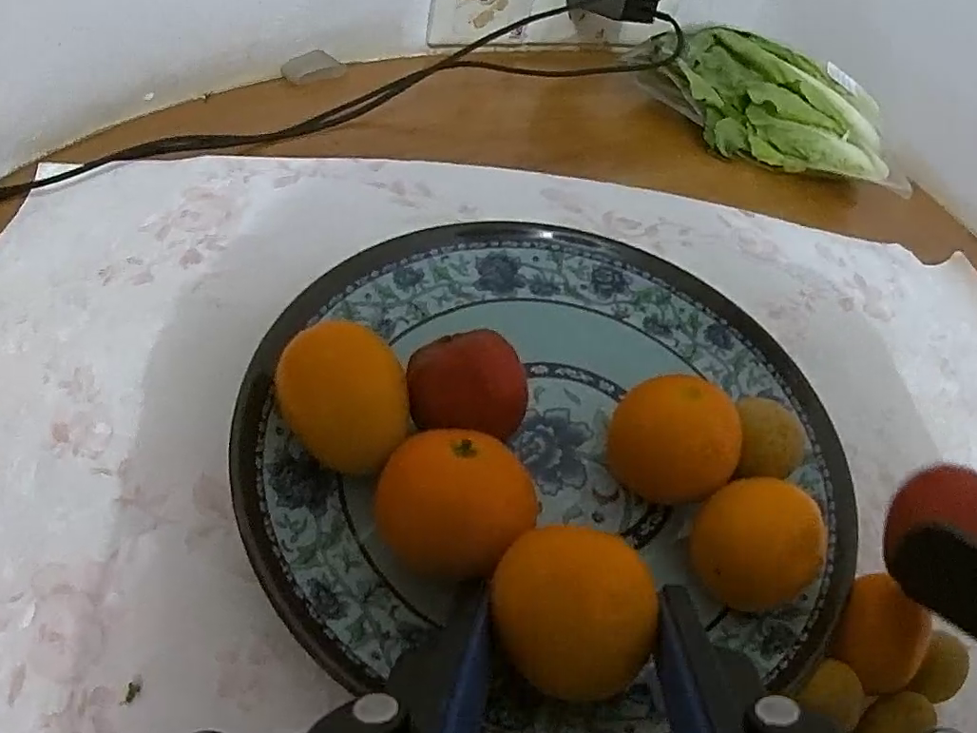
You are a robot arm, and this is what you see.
Q: Suppose a toss meant for the small yellow fruit at (769, 435) hit the red apple instead. Did it go wide to the left or right of the target, as seen by the camera?
A: left
Q: From the camera's view, which side of the small yellow fruit at (769, 435) faces away from the red apple, right or left, so a sideways reach there won't hit the red apple?
A: right
Q: In a depth map from this camera where larger values mean farther, would the small yellow fruit at (769, 435) have a larger value than the orange at (575, 607)?
A: yes
